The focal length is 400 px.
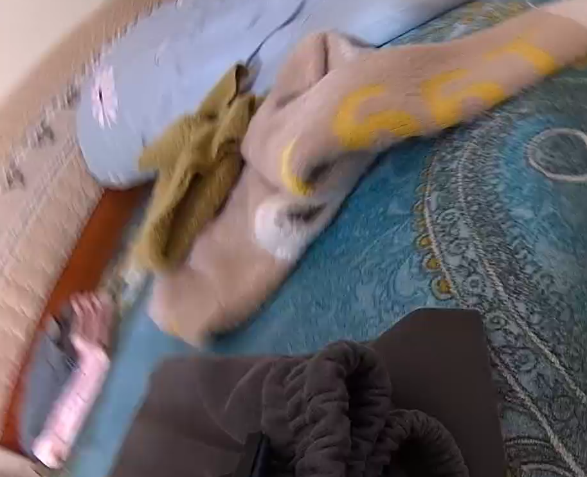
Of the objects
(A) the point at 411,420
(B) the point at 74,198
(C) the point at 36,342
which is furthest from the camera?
(B) the point at 74,198

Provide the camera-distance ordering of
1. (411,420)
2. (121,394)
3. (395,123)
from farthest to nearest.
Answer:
(121,394) → (395,123) → (411,420)

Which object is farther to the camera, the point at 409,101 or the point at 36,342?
the point at 36,342

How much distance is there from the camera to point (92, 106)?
0.939 meters

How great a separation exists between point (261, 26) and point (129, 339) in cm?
60.4

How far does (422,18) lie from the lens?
0.383 metres

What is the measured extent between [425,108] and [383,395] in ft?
0.641

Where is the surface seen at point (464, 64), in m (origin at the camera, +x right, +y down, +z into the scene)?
(0.115, -0.130, 0.242)

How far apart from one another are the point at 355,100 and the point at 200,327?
21.3 centimetres

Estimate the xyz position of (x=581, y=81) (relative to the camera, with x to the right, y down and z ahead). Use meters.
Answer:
(0.164, -0.107, 0.177)

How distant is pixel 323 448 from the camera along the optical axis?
0.085m

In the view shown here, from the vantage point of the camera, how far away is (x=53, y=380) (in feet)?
1.879

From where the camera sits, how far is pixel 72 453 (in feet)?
1.784

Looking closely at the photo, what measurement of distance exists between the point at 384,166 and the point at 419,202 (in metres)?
0.062

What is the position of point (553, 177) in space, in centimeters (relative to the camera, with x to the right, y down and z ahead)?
(12.3, -3.8, 16.1)

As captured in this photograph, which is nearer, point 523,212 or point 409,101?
point 523,212

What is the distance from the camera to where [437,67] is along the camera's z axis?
10.00 inches

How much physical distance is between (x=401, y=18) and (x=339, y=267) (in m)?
0.328

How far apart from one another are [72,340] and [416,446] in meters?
0.673

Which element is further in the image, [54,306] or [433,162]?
[54,306]

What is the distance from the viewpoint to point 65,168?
1.030 meters

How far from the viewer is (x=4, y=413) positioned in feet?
2.484

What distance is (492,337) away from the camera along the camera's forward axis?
5.58 inches
